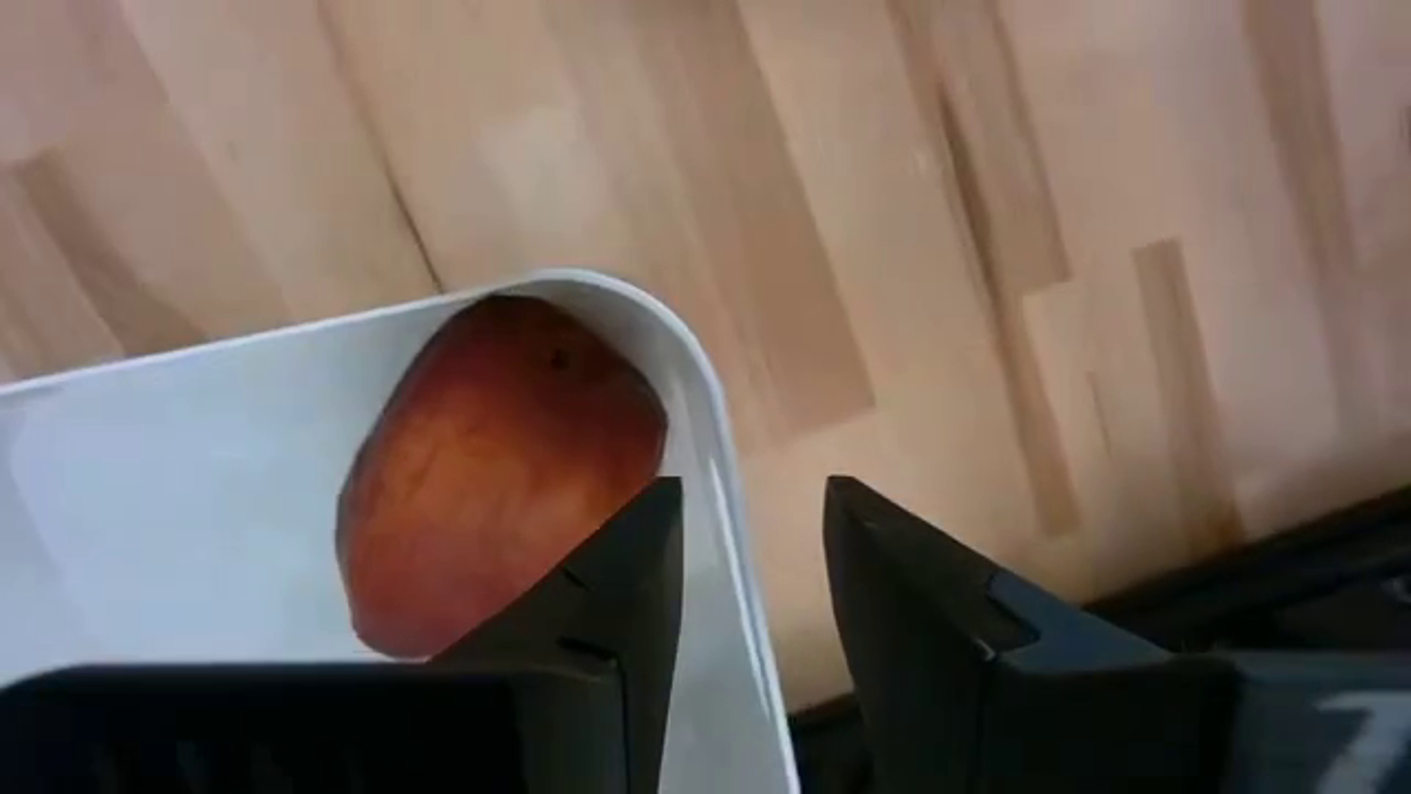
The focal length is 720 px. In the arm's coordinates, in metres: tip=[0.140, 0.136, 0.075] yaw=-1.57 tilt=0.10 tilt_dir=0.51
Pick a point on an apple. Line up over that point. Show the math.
Apple: at (497, 497)
Spot straight below the gripper: (762, 378)
Offset right in the picture ≈ -0.054 m
Offset up in the picture ≈ -0.012 m
Picture right, in the arm's axes = (cos(yaw), sin(yaw)) = (cos(-1.57), sin(-1.57)) = (0.001, -1.000)
Picture up, in the arm's axes = (-sin(yaw), cos(yaw)) = (1.000, 0.001)
Move = offset right × picture right + offset up × picture up = -0.054 × (0.001, -1.000) + (-0.012) × (1.000, 0.001) = (-0.012, 0.054) m
Goal = tip + move = (0.140, 0.136) + (-0.012, 0.054) = (0.128, 0.190) m
Length of the move = √((-0.012)² + 0.054²) = 0.055 m
Lined up already (within 0.02 m)? 0.055 ≥ 0.02, so no
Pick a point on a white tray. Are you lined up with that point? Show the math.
White tray: at (179, 554)
Spot straight below the gripper: (762, 378)
Offset right in the picture ≈ -0.166 m
Offset up in the picture ≈ -0.053 m
Picture right, in the arm's axes = (cos(yaw), sin(yaw)) = (cos(-1.57), sin(-1.57)) = (0.001, -1.000)
Picture up, in the arm's axes = (-sin(yaw), cos(yaw)) = (1.000, 0.001)
Move = offset right × picture right + offset up × picture up = -0.166 × (0.001, -1.000) + (-0.053) × (1.000, 0.001) = (-0.053, 0.166) m
Goal = tip + move = (0.140, 0.136) + (-0.053, 0.166) = (0.087, 0.302) m
Length of the move = √((-0.053)² + 0.166²) = 0.174 m
Lined up (within 0.02 m)? 0.174 ≥ 0.02, so no
